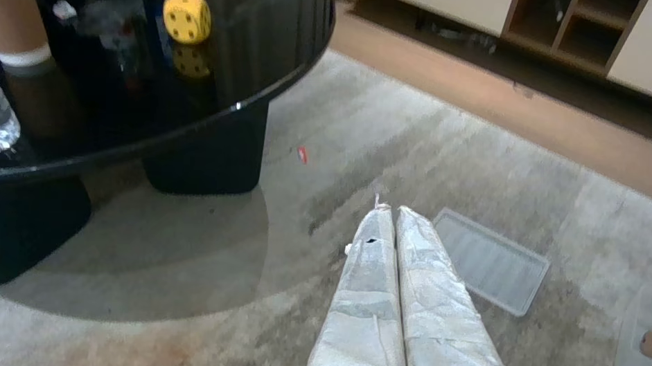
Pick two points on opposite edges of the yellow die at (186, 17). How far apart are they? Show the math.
Actual size ≈ 6.0 cm
Opposite edges: (163, 17), (210, 17)
Size in pixels = 210 - 163 = 47 px
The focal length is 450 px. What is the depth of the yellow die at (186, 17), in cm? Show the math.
Distance = focal length * actual size / size in pixels = 450 * 6.0 / 47 = 57.4 cm
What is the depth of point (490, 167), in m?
1.201
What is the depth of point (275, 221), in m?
0.997
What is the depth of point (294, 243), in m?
0.959
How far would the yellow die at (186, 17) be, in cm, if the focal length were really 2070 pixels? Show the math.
Distance = focal length * actual size / size in pixels = 2070 * 6.0 / 47 = 264.3 cm
